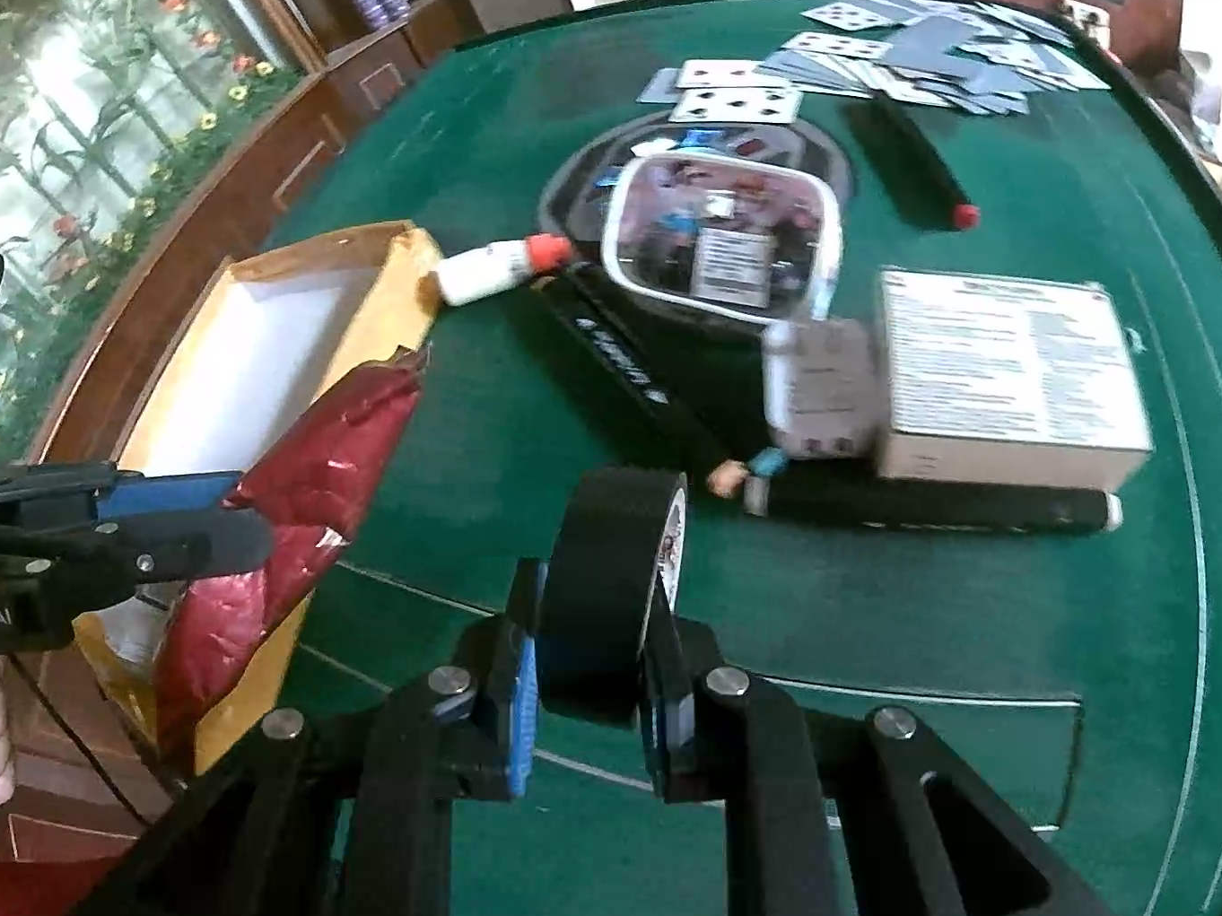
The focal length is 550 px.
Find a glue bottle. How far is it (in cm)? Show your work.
Pixel: (500, 268)
Edges: (437, 287), (570, 243)
Size in the image = sqrt((570 - 437)^2 + (287 - 243)^2) = 140 px
Actual size ≈ 7.4 cm
Depth = focal length * actual size / size in the image = 550 * 7.4 / 140 = 29.1 cm
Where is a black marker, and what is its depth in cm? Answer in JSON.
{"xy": [639, 362], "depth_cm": 22.2}
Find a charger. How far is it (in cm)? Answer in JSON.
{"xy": [823, 389], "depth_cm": 17.8}
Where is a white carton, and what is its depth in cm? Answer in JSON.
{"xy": [1007, 380], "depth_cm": 13.8}
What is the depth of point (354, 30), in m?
1.19
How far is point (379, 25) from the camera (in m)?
1.15
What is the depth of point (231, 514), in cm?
12.5
